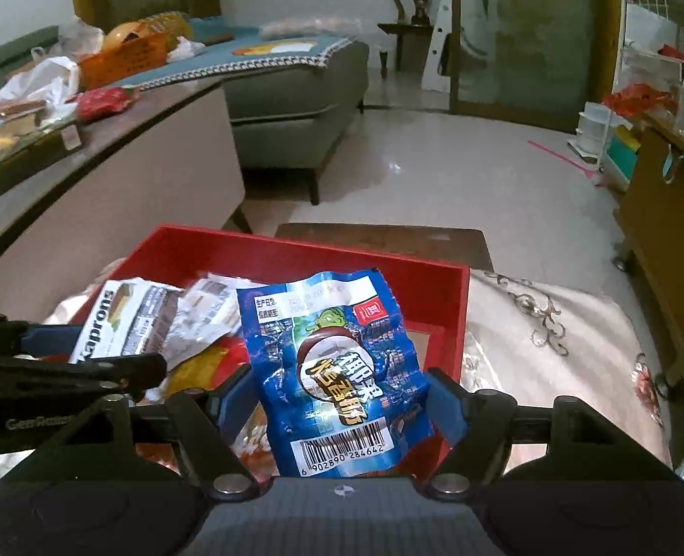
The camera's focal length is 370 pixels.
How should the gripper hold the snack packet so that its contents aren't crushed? With a gentle, light squeeze
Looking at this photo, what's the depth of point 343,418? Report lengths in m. 0.125 m
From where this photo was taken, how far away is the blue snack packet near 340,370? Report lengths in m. 0.132 m
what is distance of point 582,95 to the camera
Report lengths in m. 1.360 m
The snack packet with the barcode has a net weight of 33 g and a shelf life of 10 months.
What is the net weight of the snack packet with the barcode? 33 g
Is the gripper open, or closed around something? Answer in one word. Closed
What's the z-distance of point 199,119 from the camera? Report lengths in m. 0.612 m
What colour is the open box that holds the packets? The box is red.
